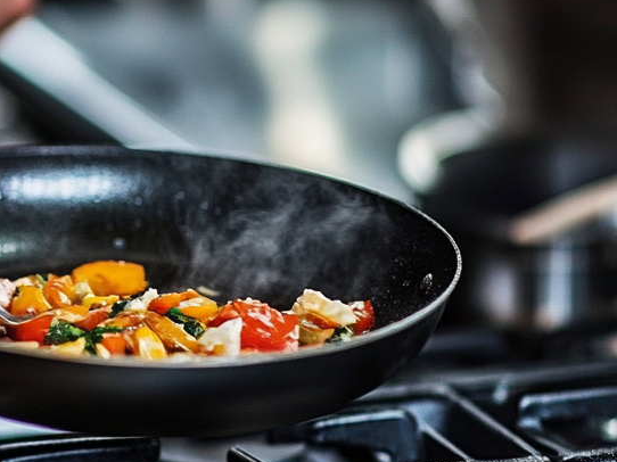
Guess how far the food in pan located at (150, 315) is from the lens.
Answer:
930mm
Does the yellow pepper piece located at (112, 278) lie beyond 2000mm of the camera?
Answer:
No
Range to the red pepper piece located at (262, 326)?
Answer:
906mm
